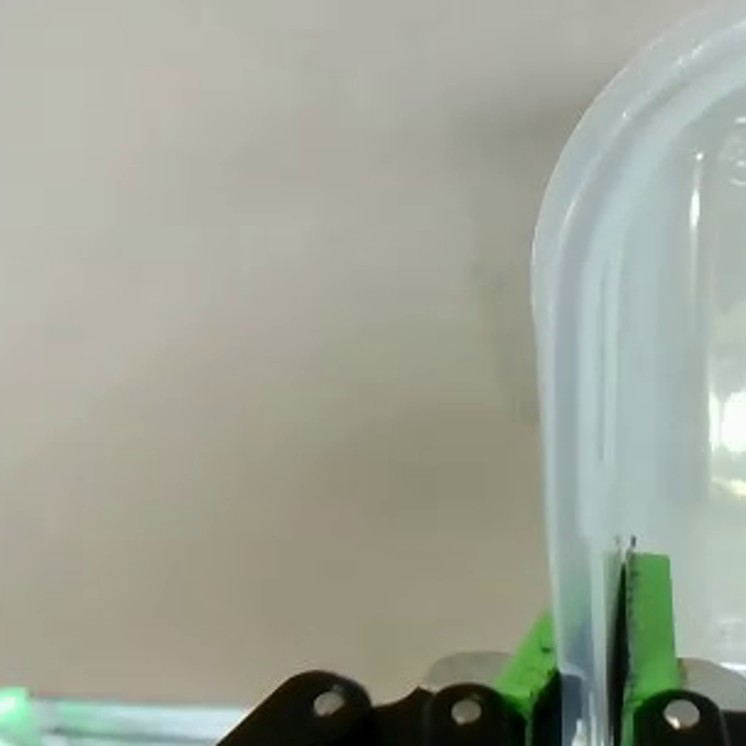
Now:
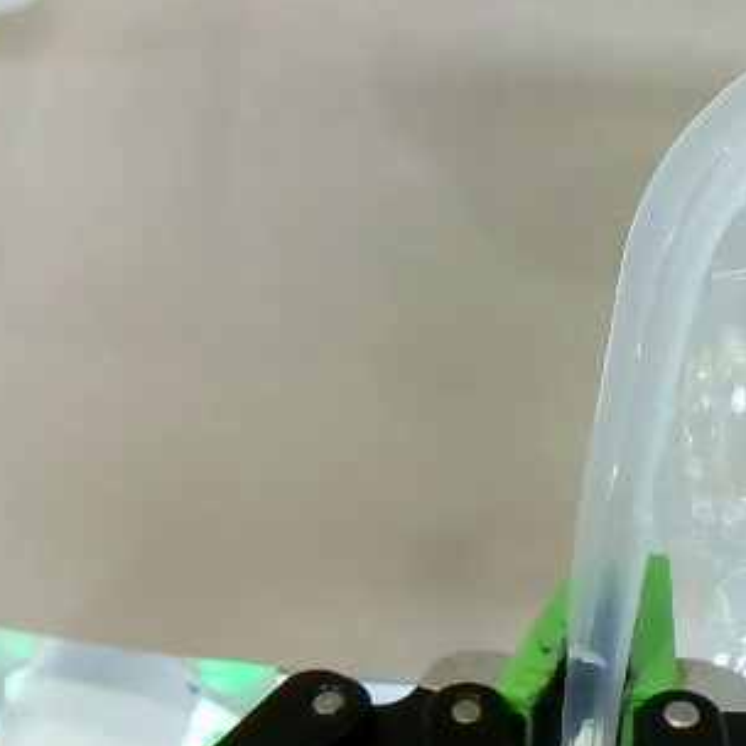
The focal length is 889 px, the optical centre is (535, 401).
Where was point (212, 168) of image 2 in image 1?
out of view
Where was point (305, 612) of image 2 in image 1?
out of view
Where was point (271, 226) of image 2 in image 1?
out of view
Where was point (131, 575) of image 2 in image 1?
out of view
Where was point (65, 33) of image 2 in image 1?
out of view
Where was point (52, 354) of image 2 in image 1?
out of view
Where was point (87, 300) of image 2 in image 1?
out of view
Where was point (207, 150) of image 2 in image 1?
out of view
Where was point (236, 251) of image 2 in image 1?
out of view
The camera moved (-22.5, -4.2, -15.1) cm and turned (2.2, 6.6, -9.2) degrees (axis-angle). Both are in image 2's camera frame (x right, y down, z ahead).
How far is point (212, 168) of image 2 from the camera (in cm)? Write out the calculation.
In image 1: out of view, so can't triangulate
Depth ≈ 32.0 cm
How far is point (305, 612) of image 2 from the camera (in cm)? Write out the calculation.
In image 1: out of view, so can't triangulate
Depth ≈ 37.7 cm
